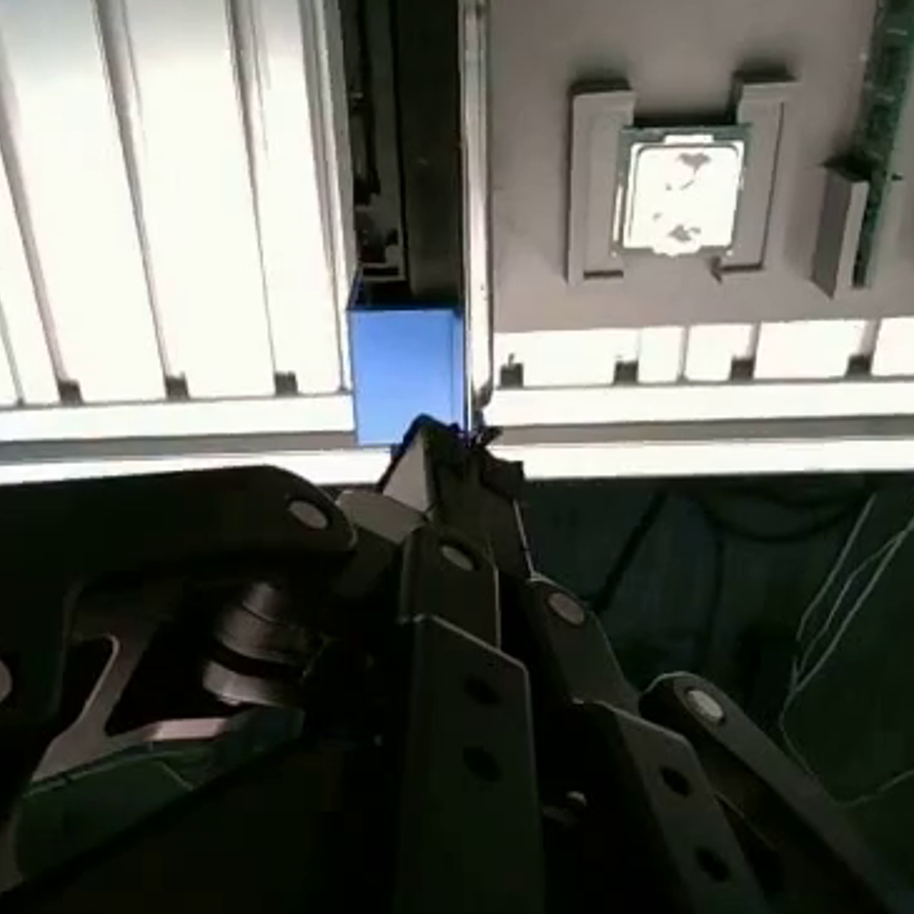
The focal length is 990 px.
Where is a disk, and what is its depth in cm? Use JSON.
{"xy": [406, 374], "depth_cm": 18.0}
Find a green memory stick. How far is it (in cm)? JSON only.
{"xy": [890, 98], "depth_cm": 26.8}
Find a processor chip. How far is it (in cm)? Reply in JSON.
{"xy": [682, 194], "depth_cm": 29.1}
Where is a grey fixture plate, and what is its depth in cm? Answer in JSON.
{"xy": [534, 121], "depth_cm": 29.3}
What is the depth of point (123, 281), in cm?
33.4
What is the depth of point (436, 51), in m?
0.16
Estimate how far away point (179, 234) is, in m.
0.33
